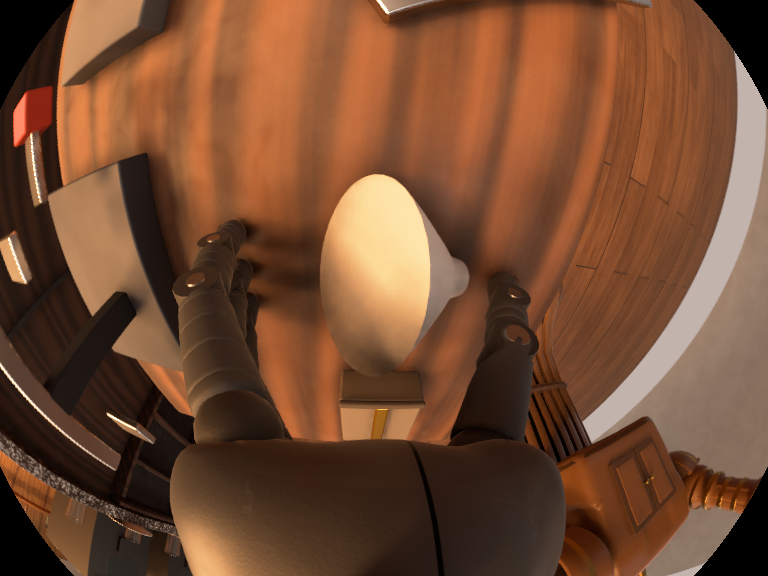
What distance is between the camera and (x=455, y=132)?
0.097 meters

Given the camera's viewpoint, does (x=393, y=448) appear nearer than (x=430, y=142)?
Yes

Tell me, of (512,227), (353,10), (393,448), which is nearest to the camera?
(393,448)

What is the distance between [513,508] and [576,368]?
7.297ft

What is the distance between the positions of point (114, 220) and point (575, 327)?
1800mm

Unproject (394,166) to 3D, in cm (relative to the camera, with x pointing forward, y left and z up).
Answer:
(10.6, -0.5, 5.5)

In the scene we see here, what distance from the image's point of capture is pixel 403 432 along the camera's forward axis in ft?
0.653

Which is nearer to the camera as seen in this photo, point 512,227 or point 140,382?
point 512,227

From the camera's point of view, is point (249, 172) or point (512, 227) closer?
point (249, 172)

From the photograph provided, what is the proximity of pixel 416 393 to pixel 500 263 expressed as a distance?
0.348 feet

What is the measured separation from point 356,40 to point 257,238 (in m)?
0.109

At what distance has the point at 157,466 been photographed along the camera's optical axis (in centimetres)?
56.7

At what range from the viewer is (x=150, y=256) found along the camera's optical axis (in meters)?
0.104

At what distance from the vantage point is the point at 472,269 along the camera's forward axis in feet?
0.458

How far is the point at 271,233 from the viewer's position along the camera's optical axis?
0.121 meters

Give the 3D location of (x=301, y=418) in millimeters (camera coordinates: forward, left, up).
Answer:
(235, 87, -137)

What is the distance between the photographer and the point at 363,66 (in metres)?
0.079

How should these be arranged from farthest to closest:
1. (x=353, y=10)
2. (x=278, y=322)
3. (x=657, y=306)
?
(x=657, y=306) → (x=278, y=322) → (x=353, y=10)

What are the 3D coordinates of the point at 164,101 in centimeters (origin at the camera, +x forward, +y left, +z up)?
(7.1, 11.4, 9.7)

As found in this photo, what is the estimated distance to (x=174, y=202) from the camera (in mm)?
104

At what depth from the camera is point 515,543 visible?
0.063 feet

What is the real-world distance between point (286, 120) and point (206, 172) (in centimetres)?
5.0

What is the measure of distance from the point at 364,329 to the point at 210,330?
0.053 m
